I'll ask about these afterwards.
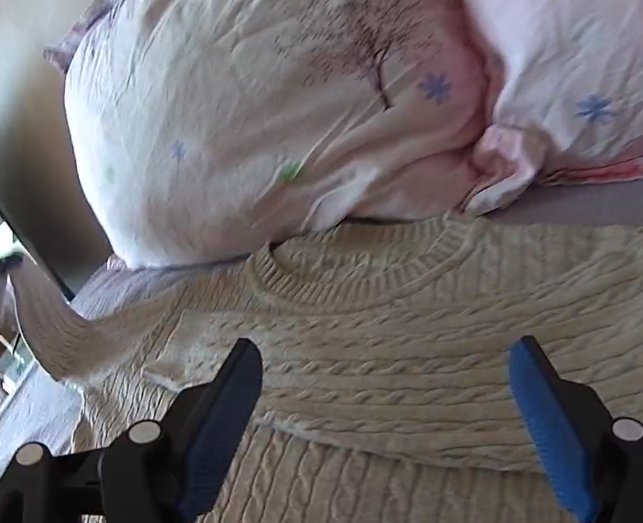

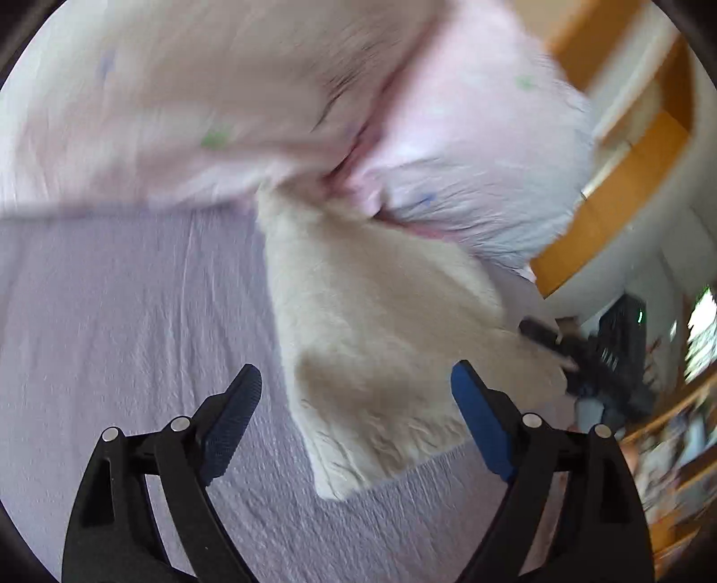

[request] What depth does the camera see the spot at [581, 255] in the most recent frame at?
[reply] Around 1263 mm.
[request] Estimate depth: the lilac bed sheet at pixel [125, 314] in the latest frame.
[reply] The lilac bed sheet at pixel [125, 314] in the latest frame sits about 145 mm away.
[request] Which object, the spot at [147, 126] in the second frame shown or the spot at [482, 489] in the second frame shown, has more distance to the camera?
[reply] It would be the spot at [482, 489] in the second frame shown.
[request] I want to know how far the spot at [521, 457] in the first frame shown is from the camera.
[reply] 167 mm.
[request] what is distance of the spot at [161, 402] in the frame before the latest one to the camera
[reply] It's roughly 317 mm from the lens.
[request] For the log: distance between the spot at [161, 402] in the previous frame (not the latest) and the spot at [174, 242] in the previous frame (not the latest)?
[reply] Looks like 181 mm.
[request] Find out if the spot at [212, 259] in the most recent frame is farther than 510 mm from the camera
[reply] no
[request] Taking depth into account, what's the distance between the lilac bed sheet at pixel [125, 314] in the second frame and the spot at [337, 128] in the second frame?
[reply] They're about 243 mm apart.
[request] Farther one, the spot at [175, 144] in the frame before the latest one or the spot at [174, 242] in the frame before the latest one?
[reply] My answer is the spot at [174, 242] in the frame before the latest one.
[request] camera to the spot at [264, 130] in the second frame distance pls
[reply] Around 191 mm.
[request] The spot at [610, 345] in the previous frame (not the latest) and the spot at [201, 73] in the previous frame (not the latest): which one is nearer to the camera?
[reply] The closer one is the spot at [610, 345] in the previous frame (not the latest).
